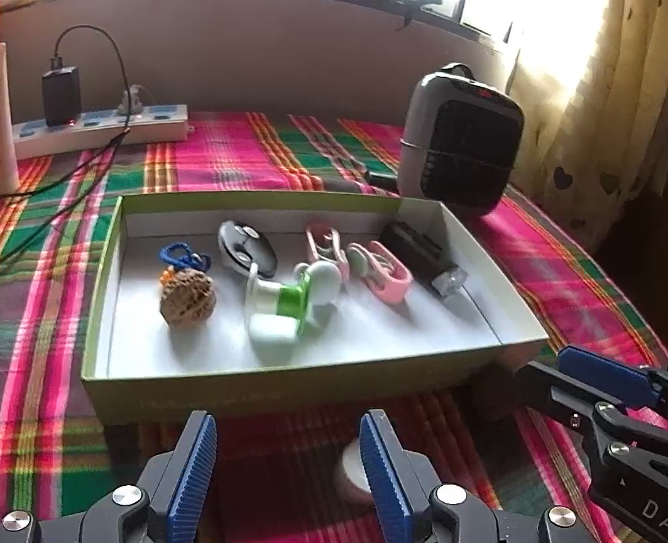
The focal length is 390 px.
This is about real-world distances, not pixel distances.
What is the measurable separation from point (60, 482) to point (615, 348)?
408 millimetres

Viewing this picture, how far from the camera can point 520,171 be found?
0.78 metres

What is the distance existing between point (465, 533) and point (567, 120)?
2.819 feet

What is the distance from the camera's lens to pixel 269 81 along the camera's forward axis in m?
0.57

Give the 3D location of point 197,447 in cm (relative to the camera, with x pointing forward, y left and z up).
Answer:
(9.0, 3.6, -4.6)

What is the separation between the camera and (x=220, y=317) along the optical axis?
0.671ft

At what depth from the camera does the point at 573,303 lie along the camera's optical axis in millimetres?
315

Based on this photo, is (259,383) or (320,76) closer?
(259,383)

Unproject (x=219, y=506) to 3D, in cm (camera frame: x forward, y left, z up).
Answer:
(12.7, 4.4, -9.2)

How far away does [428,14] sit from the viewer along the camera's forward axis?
22.82 inches

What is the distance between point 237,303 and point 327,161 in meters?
0.25

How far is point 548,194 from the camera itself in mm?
754

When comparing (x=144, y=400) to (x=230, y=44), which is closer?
(x=144, y=400)

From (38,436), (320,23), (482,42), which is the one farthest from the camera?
(482,42)

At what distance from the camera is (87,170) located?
1.037 ft

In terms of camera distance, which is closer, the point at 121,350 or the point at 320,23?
the point at 121,350

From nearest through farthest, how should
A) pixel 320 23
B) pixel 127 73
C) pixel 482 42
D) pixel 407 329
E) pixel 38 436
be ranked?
pixel 38 436
pixel 407 329
pixel 127 73
pixel 320 23
pixel 482 42

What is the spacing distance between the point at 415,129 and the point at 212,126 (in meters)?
0.26

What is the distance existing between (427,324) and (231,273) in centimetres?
12.7

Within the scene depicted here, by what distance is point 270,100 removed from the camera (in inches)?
23.20

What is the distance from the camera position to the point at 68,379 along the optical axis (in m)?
0.15

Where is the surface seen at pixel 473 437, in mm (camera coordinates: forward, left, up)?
(181, -76, -84)

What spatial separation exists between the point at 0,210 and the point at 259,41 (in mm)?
452
